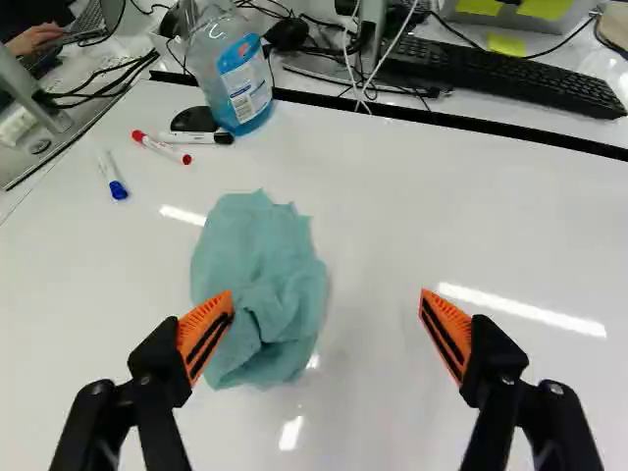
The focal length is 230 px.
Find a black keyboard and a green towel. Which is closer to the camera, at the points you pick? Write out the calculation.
Black keyboard: pixel (458, 66), depth ≈ 41.3 cm
Green towel: pixel (253, 250), depth ≈ 25.5 cm
Comparison: 25.5 < 41.3
Closer to the camera: green towel
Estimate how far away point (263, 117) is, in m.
0.40
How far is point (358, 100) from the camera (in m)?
0.42
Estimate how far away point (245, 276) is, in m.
0.24
